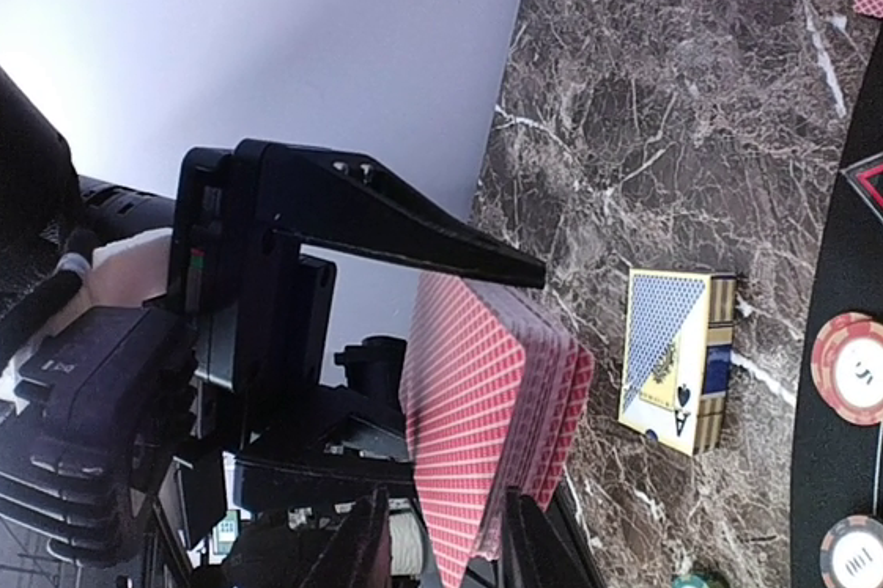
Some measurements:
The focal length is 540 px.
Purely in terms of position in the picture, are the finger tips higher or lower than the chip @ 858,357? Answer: lower
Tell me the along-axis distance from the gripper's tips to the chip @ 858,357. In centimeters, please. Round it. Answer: 6 cm
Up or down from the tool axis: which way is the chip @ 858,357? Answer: down
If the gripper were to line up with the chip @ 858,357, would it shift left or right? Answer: right
